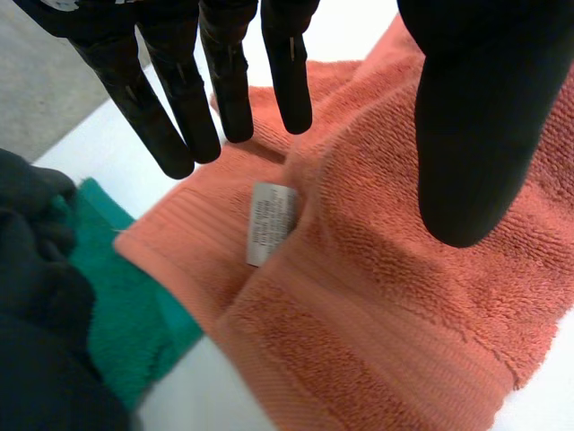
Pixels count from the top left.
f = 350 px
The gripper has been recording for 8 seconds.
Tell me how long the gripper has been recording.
8 seconds
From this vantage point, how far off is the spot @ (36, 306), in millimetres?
approx. 192 millimeters
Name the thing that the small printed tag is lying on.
the orange towel
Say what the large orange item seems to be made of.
terry cloth fabric
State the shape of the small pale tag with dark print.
rectangular
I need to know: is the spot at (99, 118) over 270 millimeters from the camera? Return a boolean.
true
